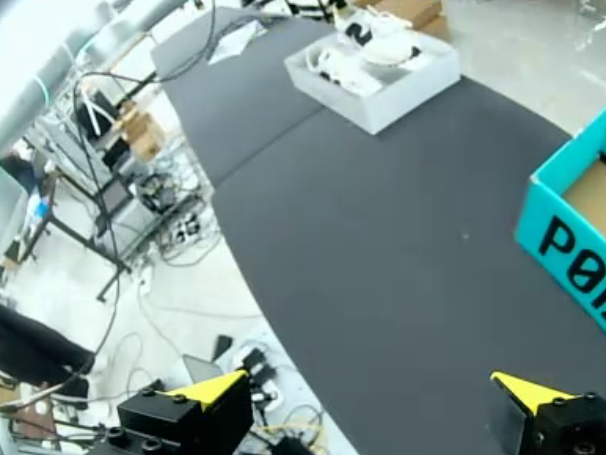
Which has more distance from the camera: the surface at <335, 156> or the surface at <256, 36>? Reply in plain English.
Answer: the surface at <256, 36>
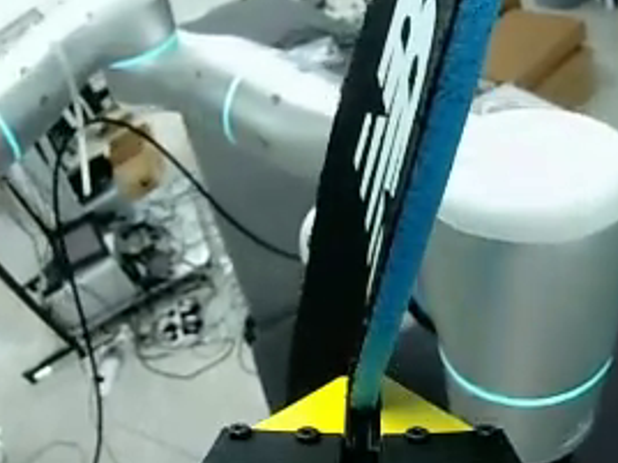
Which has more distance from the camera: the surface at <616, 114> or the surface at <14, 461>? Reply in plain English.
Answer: the surface at <616, 114>
